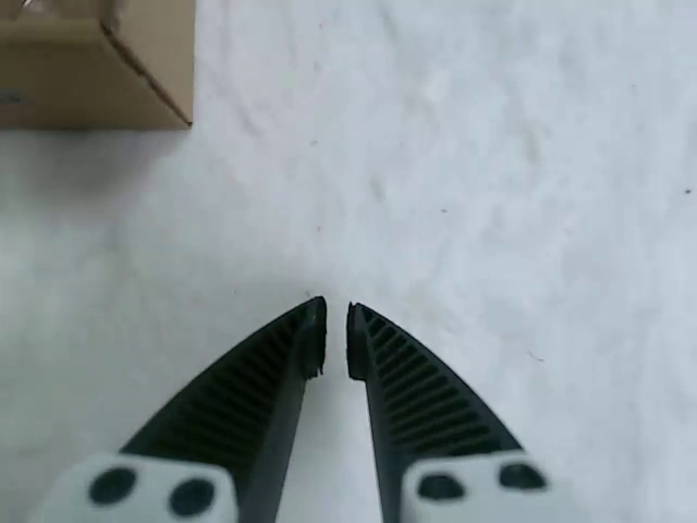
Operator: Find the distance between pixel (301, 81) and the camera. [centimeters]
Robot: 15.6
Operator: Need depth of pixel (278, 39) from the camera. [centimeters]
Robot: 15.7
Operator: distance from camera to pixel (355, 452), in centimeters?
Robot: 14.7
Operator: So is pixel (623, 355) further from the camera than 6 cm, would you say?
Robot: yes
